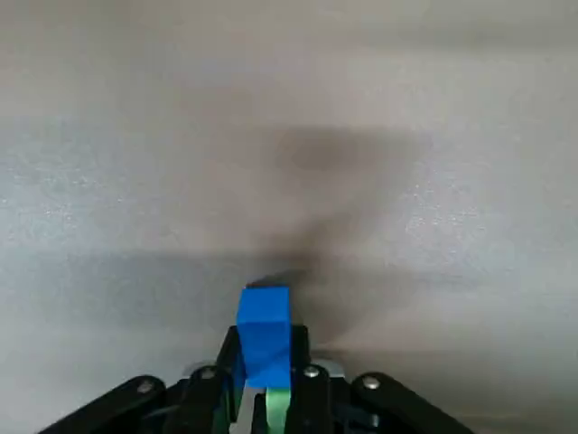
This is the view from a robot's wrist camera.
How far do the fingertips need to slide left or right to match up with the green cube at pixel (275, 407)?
3 mm right.
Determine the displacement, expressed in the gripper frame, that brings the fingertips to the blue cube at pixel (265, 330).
0 mm left, then 19 mm up, then 30 mm back.
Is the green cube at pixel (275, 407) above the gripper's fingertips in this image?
No.
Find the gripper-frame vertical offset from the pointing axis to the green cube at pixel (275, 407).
18 mm down.
